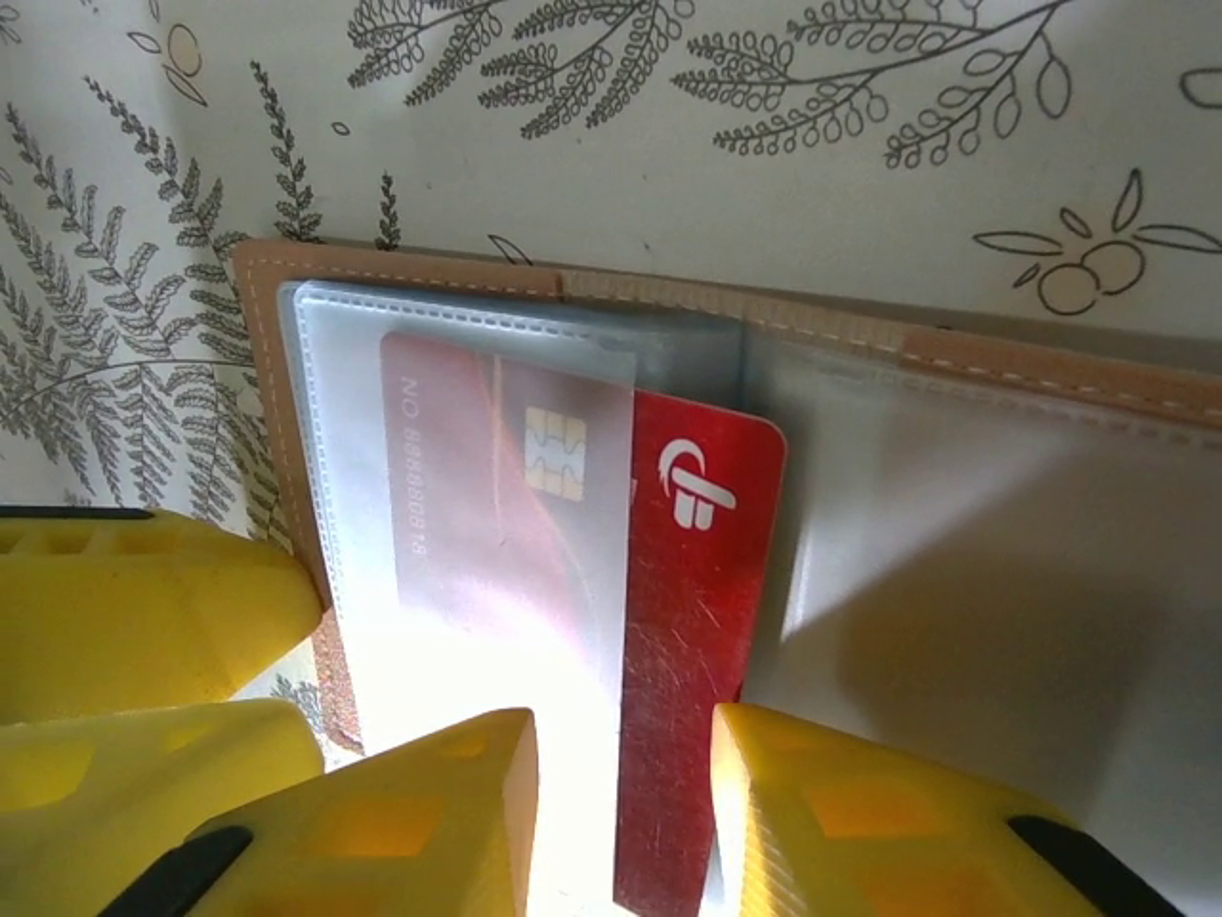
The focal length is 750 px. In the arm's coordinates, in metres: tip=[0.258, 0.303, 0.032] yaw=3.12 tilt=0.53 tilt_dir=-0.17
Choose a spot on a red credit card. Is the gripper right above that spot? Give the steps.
Red credit card: pixel (697, 633)
Going straight down, the gripper lands at: (647, 714)
Gap right in the image ≈ 0.007 m
Gap up in the image ≈ 0.014 m
Image right, in the arm's axes = (cos(yaw), sin(yaw)) = (cos(3.12), sin(3.12)) = (-1.000, 0.022)
Image up, in the arm's axes = (-sin(yaw), cos(yaw)) = (-0.022, -1.000)
Move = gap right · image right + gap up · image up = 0.007 · (-1.000, 0.022) + 0.014 · (-0.022, -1.000) = (-0.007, -0.014) m
Target = tip + move = (0.258, 0.303) + (-0.007, -0.014) = (0.251, 0.289) m
Distance to move = √((-0.007)² + (-0.014)²) = 0.016 m
Lined up (within 0.02 m)? 0.016 < 0.02, so yes
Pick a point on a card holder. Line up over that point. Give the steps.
Card holder: pixel (993, 365)
Going straight down, the gripper lands at: (647, 714)
Gap right in the image ≈ 0.033 m
Gap up in the image ≈ 0.049 m
Image right, in the arm's axes = (cos(yaw), sin(yaw)) = (cos(3.12), sin(3.12)) = (-1.000, 0.022)
Image up, in the arm's axes = (-sin(yaw), cos(yaw)) = (-0.022, -1.000)
Move = gap right · image right + gap up · image up = 0.033 · (-1.000, 0.022) + 0.049 · (-0.022, -1.000) = (-0.034, -0.048) m
Target = tip + move = (0.258, 0.303) + (-0.034, -0.048) = (0.224, 0.255) m
Distance to move = √((-0.034)² + (-0.048)²) = 0.059 m
Lined up already (within 0.02 m)? 0.059 ≥ 0.02, so no
